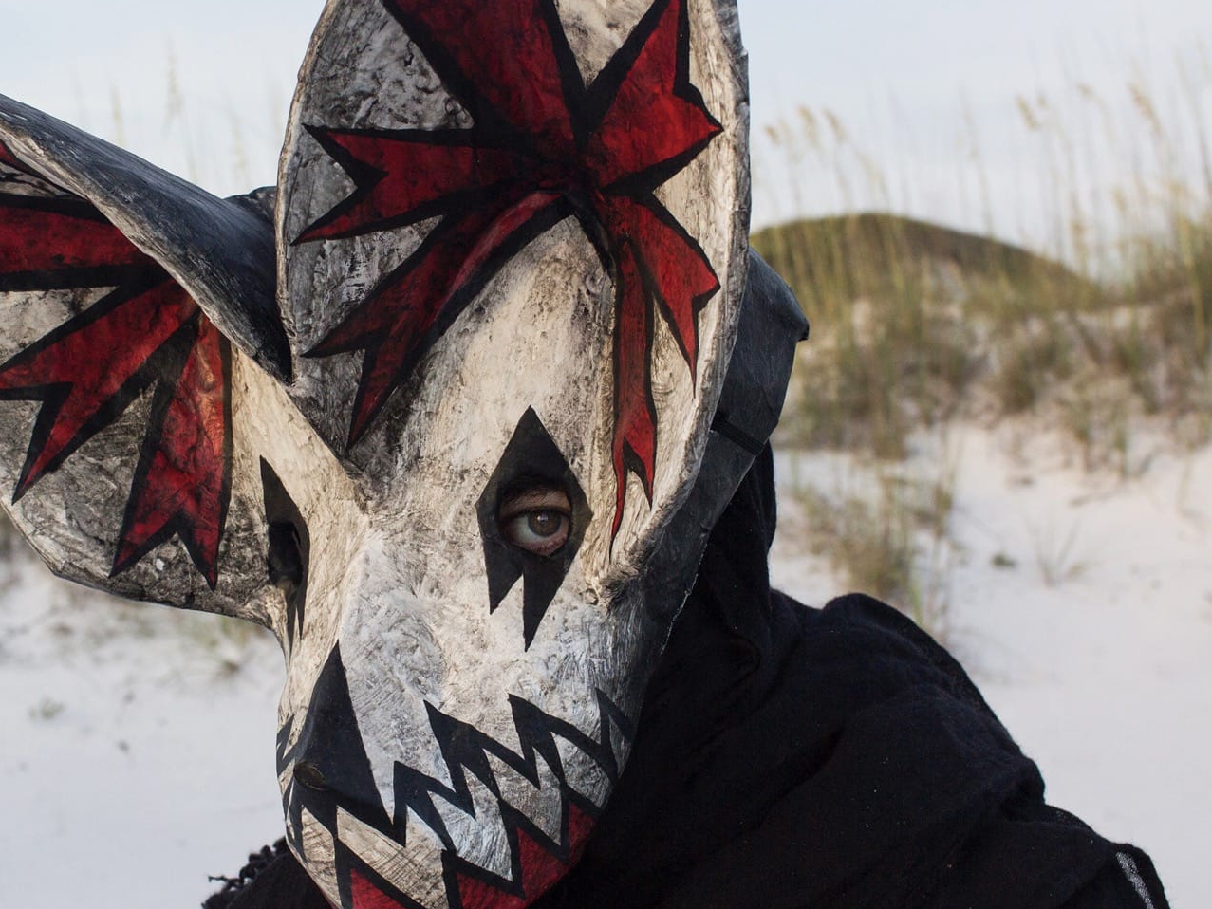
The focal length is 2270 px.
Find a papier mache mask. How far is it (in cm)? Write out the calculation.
Pixel: (371, 355)
Endpoints: (326, 6), (591, 825)
Size in pixels = √((591 − 326)² + (825 − 6)²) = 861 px
True size ≈ 35.2 cm
Distance = focal length × true size / size in pixels = 2270 × 35.2 / 861 = 92.8 cm
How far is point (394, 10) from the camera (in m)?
0.856
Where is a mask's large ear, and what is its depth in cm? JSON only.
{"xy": [523, 140], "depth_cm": 92.5}
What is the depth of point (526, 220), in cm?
95.3
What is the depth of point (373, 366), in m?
0.942
